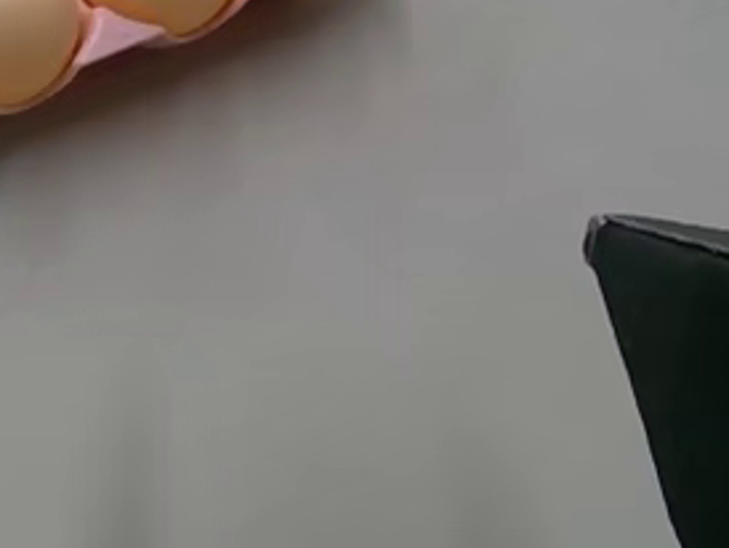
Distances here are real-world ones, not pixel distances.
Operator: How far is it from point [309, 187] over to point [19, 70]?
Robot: I get 7.5 centimeters.
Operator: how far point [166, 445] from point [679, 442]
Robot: Best guess: 14.3 centimeters.
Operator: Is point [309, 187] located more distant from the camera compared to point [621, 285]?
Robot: yes
